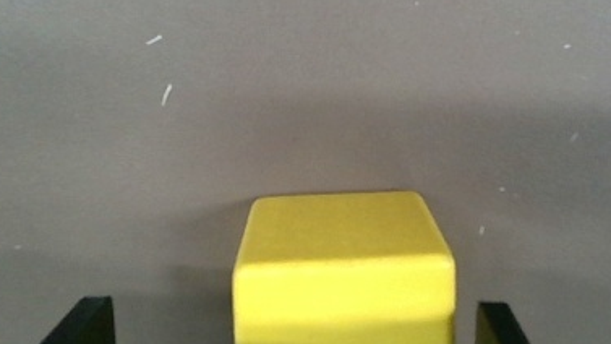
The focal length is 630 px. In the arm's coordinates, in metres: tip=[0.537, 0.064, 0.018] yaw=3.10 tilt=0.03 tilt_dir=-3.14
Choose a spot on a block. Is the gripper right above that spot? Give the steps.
Block: at (342, 325)
Spot straight below the gripper: (301, 318)
Gap right in the image ≈ 0.011 m
Gap up in the image ≈ 0.011 m
Image right, in the arm's axes = (cos(yaw), sin(yaw)) = (cos(3.10), sin(3.10)) = (-0.999, 0.042)
Image up, in the arm's axes = (-sin(yaw), cos(yaw)) = (-0.042, -0.999)
Move = gap right × image right + gap up × image up = 0.011 × (-0.999, 0.042) + 0.011 × (-0.042, -0.999) = (-0.011, -0.011) m
New position = tip + move = (0.537, 0.064) + (-0.011, -0.011) = (0.526, 0.053) m
Distance to move = √((-0.011)² + (-0.011)²) = 0.016 m
Lined up (within 0.02 m)? 0.016 < 0.02, so yes
